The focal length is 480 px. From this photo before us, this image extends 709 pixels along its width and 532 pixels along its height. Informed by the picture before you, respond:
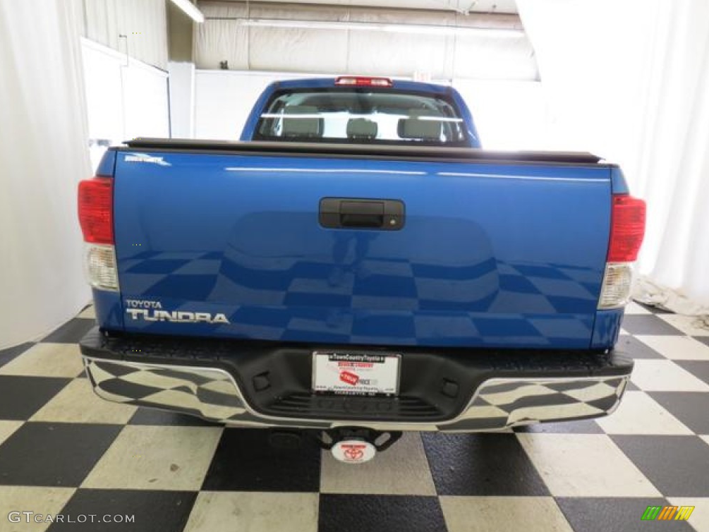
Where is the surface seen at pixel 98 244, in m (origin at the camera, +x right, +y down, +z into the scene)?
(-0.69, -0.06, 1.30)

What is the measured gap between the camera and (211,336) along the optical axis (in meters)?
1.34

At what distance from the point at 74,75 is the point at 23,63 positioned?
50 cm

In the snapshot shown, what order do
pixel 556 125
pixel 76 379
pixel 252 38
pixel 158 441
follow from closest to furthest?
pixel 158 441 → pixel 76 379 → pixel 556 125 → pixel 252 38

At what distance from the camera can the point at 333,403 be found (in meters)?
1.32

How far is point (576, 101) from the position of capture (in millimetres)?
5075

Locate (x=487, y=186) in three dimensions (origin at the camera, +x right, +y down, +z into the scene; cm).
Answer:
(34, -21, 125)

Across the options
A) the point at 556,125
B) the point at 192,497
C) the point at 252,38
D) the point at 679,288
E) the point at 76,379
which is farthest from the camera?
the point at 252,38

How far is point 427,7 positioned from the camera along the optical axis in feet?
31.3

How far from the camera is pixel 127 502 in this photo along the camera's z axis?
155 centimetres

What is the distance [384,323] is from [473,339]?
25cm

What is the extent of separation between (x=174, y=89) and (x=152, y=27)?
1431 millimetres

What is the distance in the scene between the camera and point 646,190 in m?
4.24

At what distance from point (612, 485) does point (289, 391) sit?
128cm

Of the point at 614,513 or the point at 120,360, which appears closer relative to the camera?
the point at 120,360

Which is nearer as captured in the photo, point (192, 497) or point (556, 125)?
point (192, 497)

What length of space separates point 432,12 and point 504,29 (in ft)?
5.55

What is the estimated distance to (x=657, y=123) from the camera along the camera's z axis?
410cm

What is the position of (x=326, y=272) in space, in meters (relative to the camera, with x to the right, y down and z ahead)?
(-0.07, 0.02, 1.28)

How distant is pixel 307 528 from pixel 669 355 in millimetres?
2594

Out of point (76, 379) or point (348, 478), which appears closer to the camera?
point (348, 478)

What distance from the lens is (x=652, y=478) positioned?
1810 mm

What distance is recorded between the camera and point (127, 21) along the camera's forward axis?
7.04 m
